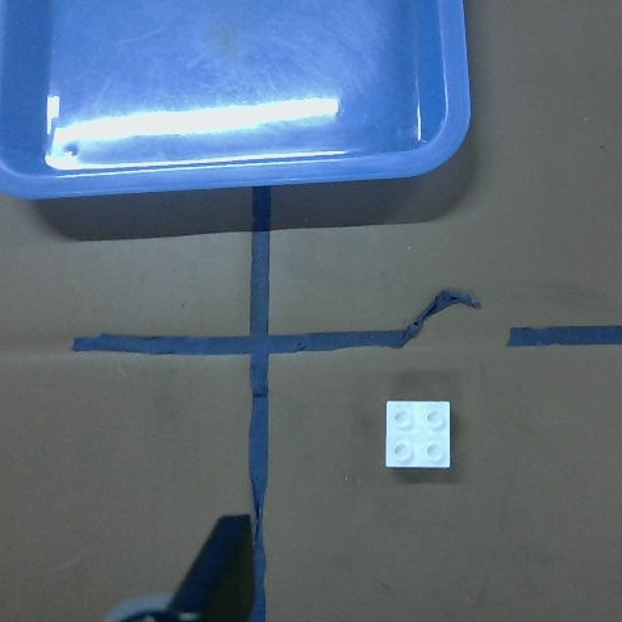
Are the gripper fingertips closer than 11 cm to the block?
No.
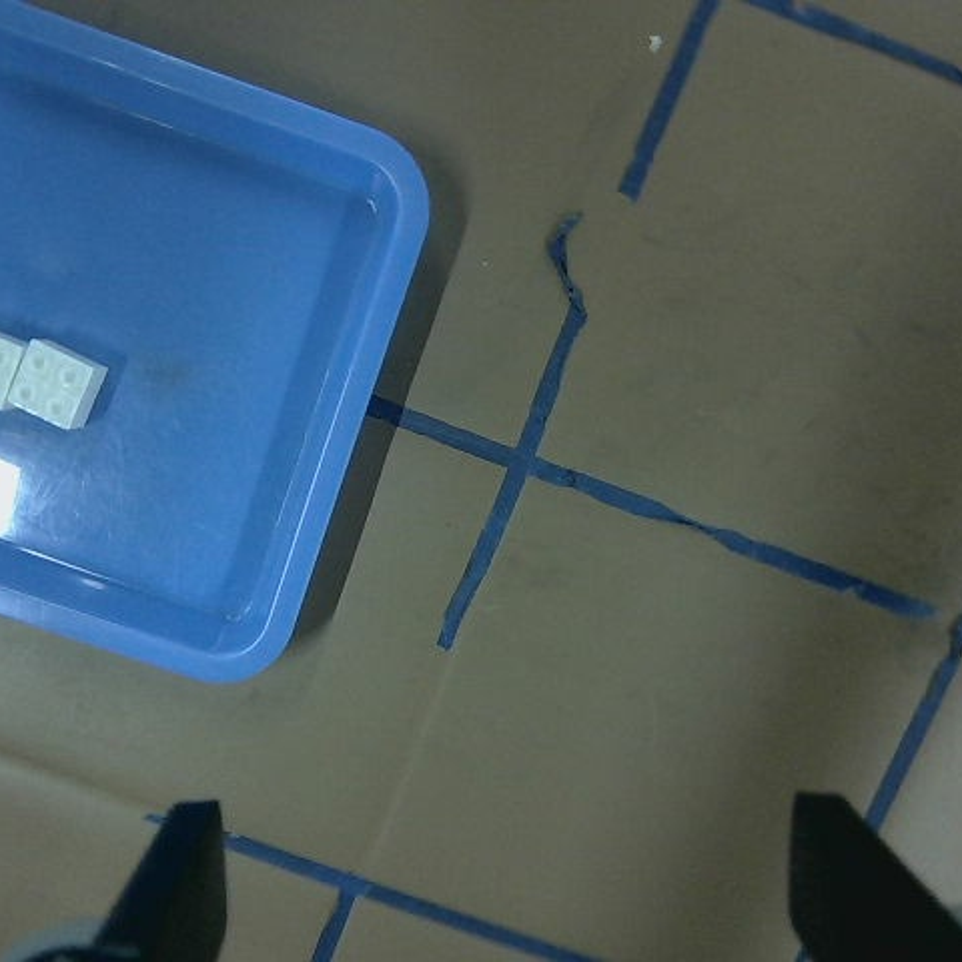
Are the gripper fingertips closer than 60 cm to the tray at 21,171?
Yes.
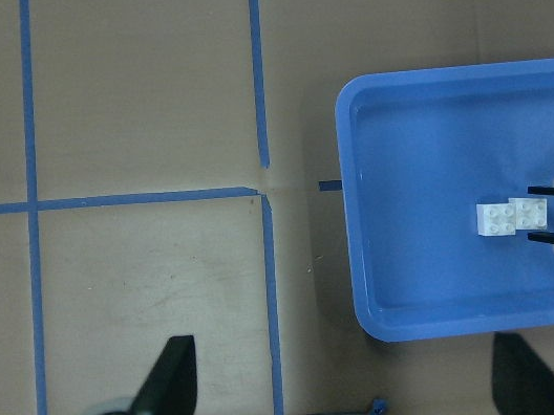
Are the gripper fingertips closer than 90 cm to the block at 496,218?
Yes.
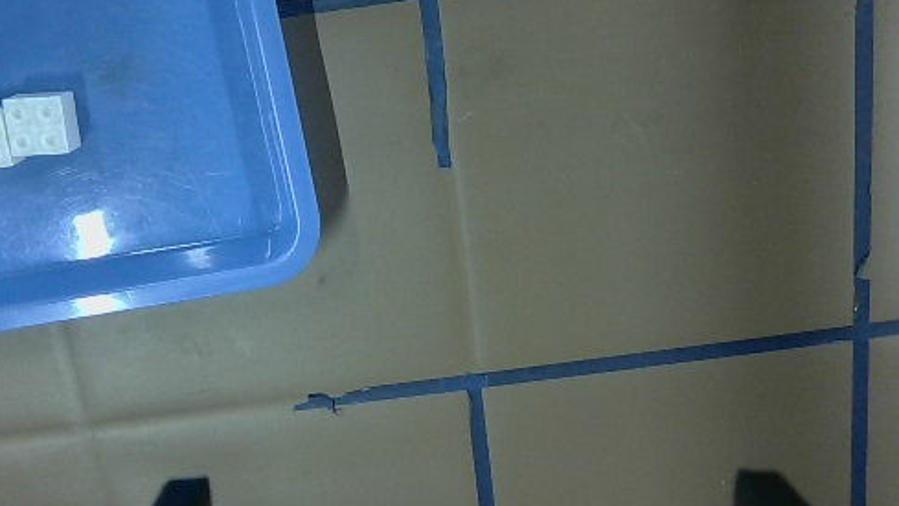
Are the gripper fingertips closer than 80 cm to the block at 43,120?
Yes.
